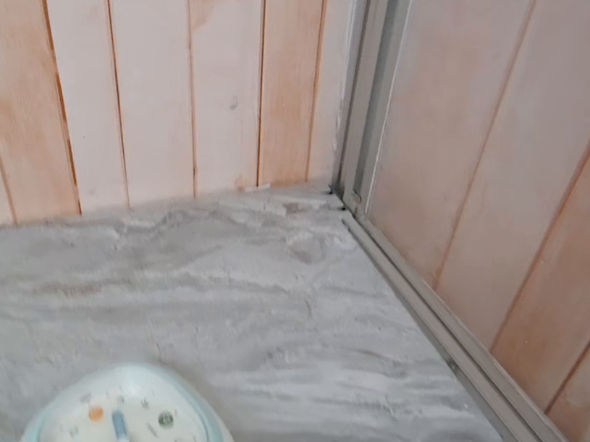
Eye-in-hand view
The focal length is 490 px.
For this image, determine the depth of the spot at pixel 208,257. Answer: It's 391 mm away.
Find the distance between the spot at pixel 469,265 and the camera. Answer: About 426 mm.
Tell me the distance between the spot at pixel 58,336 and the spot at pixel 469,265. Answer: I'd say 320 mm.
